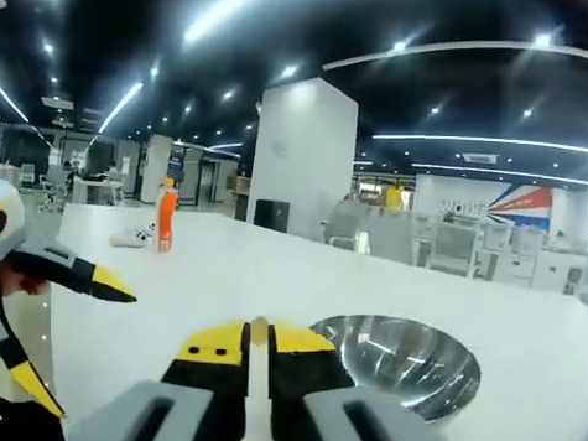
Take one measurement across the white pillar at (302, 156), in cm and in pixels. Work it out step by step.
True size: about 142.8 cm
Edges: (255, 150), (352, 163)
Size in pixels = sqrt((352 - 255)^2 + (163 - 150)^2) = 98 px
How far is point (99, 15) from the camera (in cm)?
224.4
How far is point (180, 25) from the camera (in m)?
2.594
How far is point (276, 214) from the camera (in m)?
3.053
